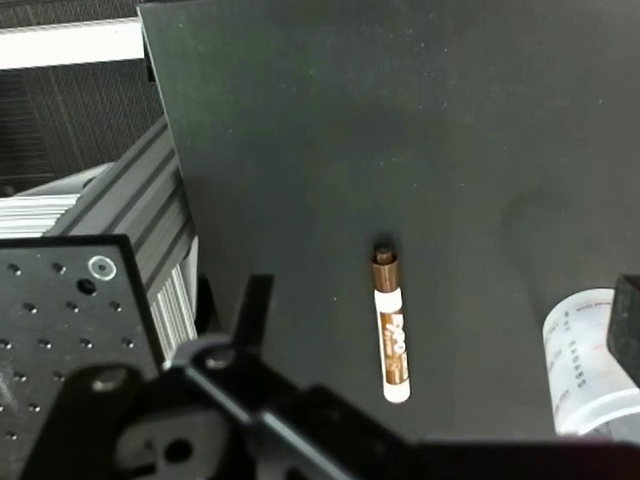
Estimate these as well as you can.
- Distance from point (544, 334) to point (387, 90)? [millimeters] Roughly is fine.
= 204
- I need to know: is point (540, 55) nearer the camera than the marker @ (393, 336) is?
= yes
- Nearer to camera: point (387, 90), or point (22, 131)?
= point (387, 90)
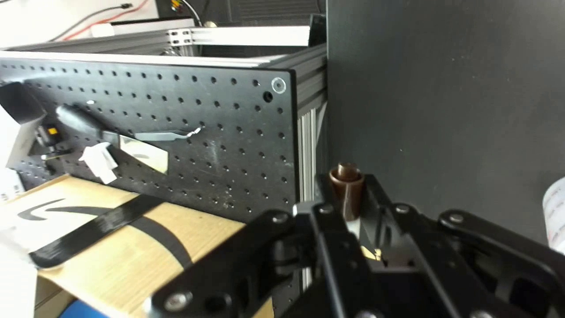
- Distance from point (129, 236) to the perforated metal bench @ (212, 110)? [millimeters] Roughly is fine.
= 172
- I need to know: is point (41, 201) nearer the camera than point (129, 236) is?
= no
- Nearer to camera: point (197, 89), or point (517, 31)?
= point (517, 31)
